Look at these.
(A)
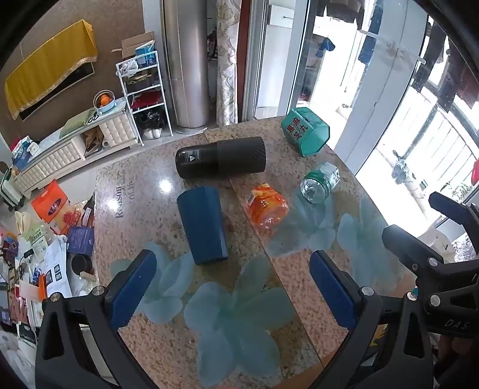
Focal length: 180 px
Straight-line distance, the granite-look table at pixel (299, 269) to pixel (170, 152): 39.5 centimeters.
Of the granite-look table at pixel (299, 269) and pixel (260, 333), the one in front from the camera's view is pixel (260, 333).
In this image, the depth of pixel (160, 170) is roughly 40.1 centimeters.
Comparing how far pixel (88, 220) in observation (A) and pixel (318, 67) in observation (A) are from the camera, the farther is pixel (318, 67) in observation (A).
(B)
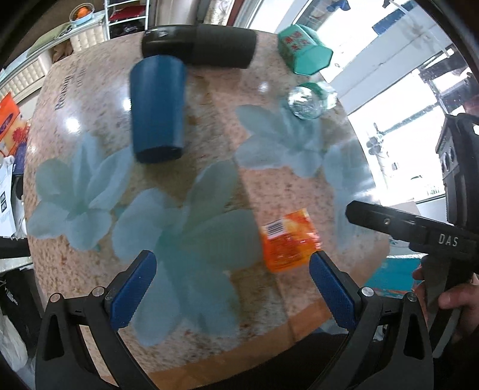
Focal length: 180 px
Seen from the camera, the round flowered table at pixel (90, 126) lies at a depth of 17.7 centimeters.
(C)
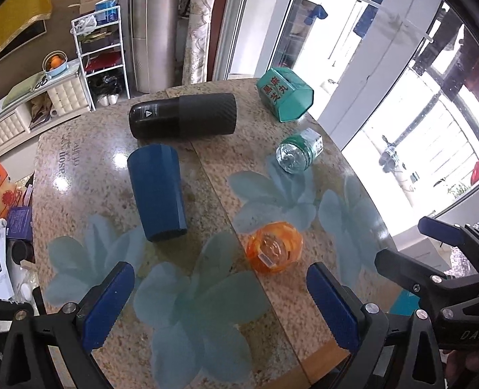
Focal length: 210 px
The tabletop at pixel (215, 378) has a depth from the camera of 18.8 centimeters.
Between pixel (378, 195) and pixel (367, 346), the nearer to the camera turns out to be pixel (367, 346).
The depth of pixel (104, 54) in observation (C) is 109.3 centimeters.
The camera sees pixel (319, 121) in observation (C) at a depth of 81.2 centimeters.
